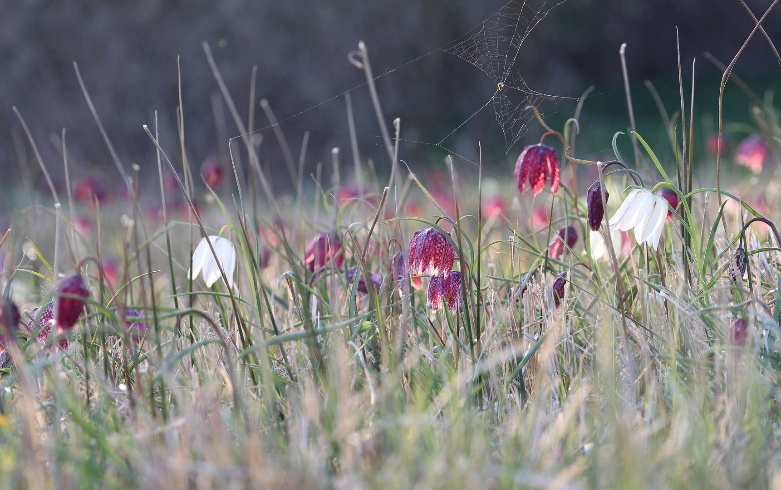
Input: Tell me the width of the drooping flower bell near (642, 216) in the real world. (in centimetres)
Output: About 3.6 centimetres.
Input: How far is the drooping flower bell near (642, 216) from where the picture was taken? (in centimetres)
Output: About 56.7 centimetres.
